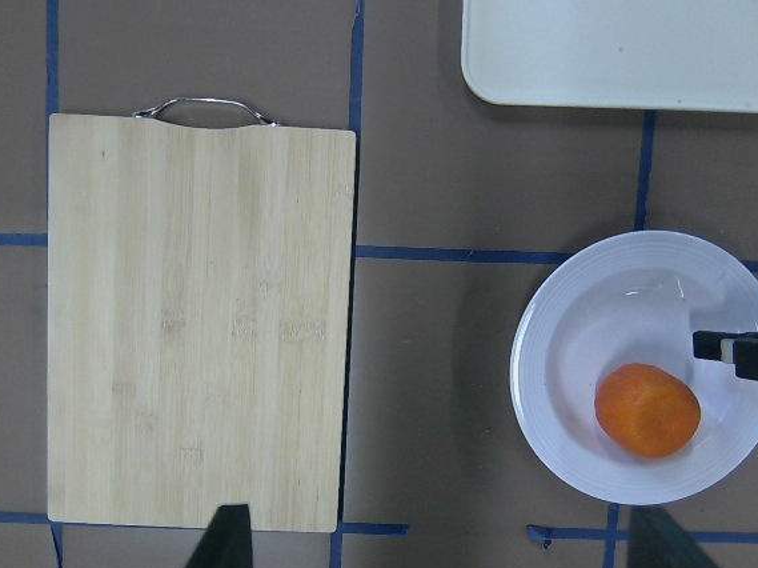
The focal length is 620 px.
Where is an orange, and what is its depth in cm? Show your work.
Position in the image: (648, 410)
Edges: (624, 447), (667, 373)
Size in pixels = sqrt((667 - 624)^2 + (447 - 373)^2) = 86 px
Real size: about 6.5 cm
Distance from the camera = focal length * real size / size in pixels = 620 * 6.5 / 86 = 46.9 cm
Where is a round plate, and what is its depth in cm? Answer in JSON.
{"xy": [626, 300], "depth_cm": 50.5}
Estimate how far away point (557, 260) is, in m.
0.514
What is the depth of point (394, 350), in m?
0.518
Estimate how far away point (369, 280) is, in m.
0.511
